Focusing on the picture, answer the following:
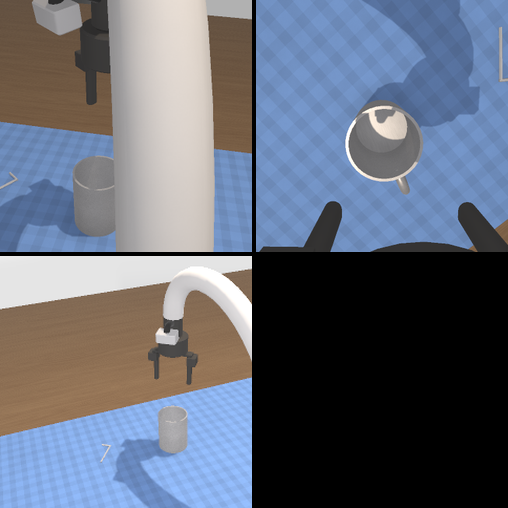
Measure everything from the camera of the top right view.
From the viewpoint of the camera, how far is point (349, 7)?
0.309 meters

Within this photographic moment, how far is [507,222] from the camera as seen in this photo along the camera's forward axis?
132.4 centimetres

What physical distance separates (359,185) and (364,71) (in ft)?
0.534

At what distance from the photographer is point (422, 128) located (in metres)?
0.339

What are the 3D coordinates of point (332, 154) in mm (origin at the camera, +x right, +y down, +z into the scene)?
(-71, 41, 341)

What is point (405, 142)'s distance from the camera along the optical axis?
31.9 cm

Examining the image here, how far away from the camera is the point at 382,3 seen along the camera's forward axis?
0.310 m

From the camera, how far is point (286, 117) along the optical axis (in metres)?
0.330

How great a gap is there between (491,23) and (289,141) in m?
0.318

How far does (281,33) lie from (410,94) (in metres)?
0.189

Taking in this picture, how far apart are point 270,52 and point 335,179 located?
7.70 inches

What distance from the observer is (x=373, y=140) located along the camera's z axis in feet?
1.100

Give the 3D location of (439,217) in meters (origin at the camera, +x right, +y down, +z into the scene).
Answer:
(0.086, 0.138, 0.362)

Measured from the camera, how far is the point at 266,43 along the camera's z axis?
313 millimetres

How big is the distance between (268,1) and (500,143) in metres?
0.369

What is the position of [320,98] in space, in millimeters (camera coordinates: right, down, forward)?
(-84, -37, 327)

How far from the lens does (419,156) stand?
240 millimetres
